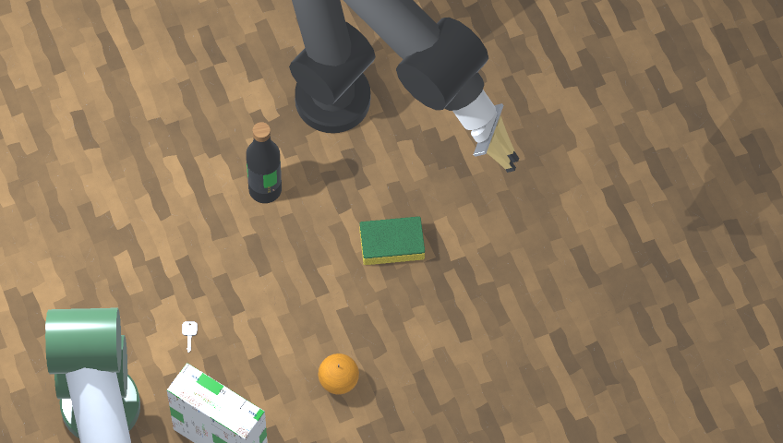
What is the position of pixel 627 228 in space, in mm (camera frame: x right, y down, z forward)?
(424, 12, 4599)

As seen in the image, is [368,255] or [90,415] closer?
[90,415]

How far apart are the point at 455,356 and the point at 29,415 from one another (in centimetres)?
74.9

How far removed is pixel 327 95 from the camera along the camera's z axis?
4539mm

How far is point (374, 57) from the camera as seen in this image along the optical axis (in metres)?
4.569

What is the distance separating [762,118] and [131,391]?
1.261 metres

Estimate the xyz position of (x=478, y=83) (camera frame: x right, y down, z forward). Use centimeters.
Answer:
(14.5, -22.9, 424.6)

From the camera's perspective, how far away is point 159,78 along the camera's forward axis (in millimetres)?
4713

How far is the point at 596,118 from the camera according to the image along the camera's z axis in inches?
184.75

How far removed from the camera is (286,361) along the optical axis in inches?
176.30

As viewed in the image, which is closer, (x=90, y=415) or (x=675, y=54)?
(x=90, y=415)

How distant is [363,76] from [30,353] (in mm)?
791

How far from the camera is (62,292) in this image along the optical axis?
4.527 m

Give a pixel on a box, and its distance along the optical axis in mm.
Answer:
(212,411), 4236 mm

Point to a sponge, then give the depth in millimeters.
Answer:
(391, 240), 4543 millimeters

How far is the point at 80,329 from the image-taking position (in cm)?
409.6

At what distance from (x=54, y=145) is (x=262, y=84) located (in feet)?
1.305

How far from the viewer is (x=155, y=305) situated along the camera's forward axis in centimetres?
451.9
